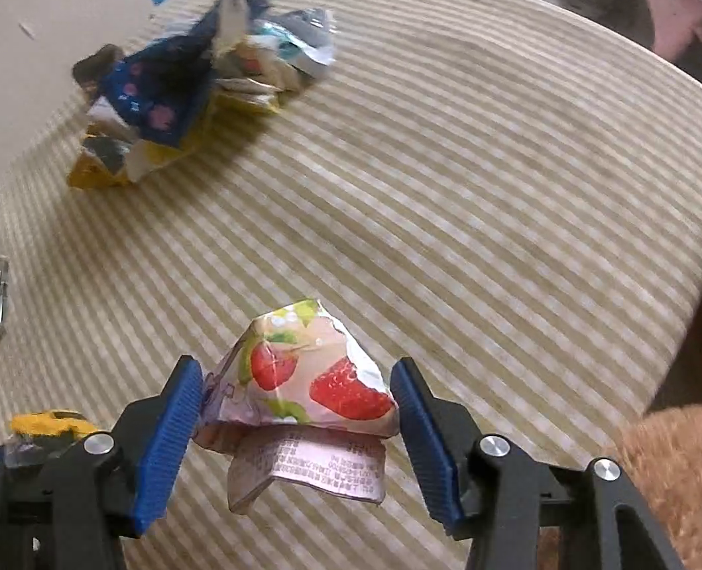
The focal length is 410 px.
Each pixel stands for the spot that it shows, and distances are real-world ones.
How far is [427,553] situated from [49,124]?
1.611ft

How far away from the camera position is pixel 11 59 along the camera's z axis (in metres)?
0.344

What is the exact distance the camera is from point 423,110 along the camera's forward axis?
210 mm

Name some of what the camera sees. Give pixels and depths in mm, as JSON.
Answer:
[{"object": "pink strawberry-print wrapper", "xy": [315, 383], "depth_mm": 104}]

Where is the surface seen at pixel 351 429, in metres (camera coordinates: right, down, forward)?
(0.001, 0.038, 0.102)

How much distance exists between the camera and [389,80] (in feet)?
0.738

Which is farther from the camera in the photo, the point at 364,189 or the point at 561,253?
the point at 364,189

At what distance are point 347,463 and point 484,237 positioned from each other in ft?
0.388

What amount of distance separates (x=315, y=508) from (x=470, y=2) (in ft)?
1.087

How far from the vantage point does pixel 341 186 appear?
0.203 metres

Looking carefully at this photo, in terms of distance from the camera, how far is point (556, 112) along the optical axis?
0.191 metres

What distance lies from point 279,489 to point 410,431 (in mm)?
85

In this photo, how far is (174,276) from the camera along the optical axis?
8.15 inches

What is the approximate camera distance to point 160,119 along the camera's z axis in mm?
199

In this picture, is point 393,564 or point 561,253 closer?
point 393,564

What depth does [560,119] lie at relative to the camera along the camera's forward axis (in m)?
0.188

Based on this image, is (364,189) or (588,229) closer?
(588,229)

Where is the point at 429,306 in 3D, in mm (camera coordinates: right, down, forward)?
(33, 9, 170)
